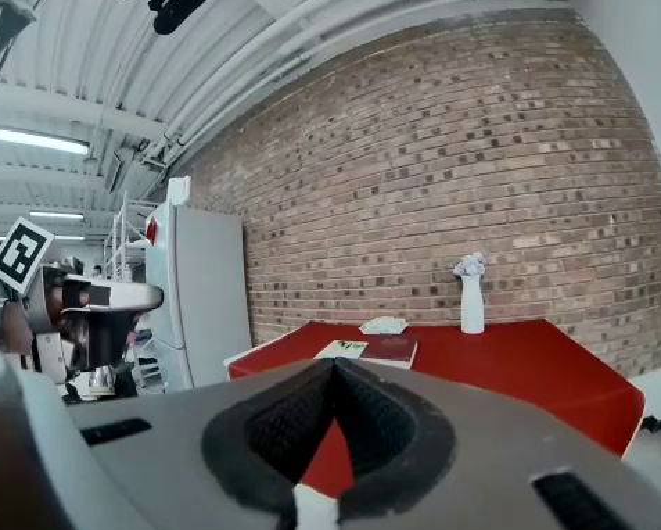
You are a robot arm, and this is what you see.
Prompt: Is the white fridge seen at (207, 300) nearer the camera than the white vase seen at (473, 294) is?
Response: no

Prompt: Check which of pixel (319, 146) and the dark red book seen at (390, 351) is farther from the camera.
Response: Pixel (319, 146) is farther.

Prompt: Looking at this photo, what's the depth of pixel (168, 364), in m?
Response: Estimated at 1.099 meters.

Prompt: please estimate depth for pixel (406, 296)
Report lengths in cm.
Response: 97.5 centimeters from the camera.

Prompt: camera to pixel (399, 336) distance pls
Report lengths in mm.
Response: Roughly 724 millimeters.

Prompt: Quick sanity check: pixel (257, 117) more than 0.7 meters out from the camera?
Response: yes

